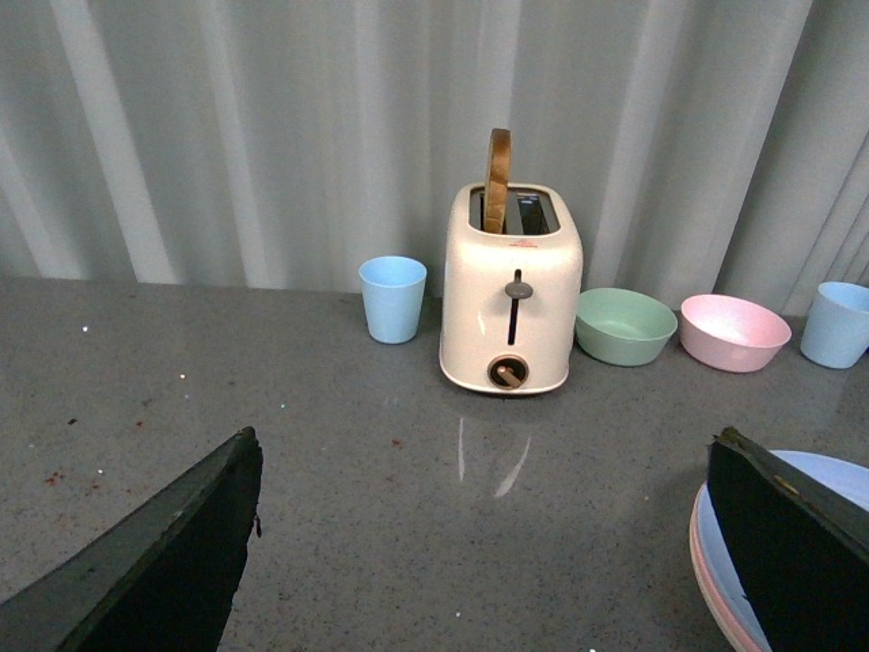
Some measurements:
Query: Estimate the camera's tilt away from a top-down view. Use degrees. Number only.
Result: 60
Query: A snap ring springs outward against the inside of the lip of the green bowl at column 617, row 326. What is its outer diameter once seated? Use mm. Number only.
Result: 124
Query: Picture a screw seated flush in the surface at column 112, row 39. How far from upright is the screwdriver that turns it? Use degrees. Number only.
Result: 89
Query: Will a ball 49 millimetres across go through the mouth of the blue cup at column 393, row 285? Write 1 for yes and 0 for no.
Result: 1
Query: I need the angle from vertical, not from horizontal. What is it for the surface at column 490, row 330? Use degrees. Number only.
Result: 1
